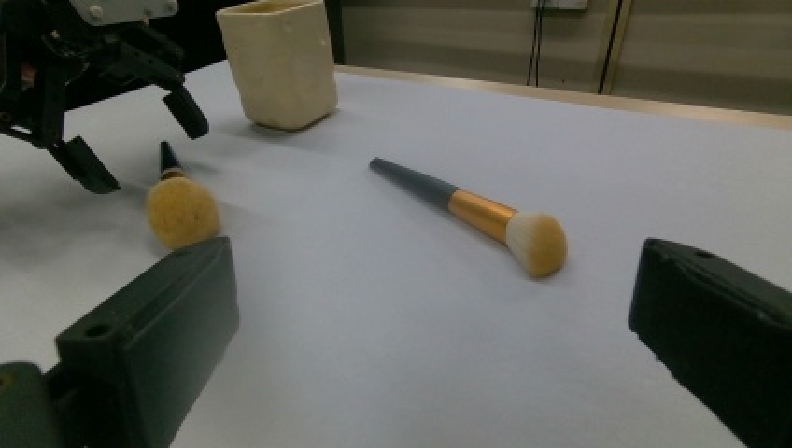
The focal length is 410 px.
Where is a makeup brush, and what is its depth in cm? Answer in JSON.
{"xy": [180, 204], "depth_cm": 24.6}
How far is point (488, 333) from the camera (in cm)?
19.1
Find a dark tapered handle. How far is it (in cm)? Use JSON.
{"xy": [436, 191], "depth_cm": 27.3}
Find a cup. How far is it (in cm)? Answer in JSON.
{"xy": [275, 32], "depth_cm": 34.6}
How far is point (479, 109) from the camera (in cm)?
42.1
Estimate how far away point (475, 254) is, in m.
0.236
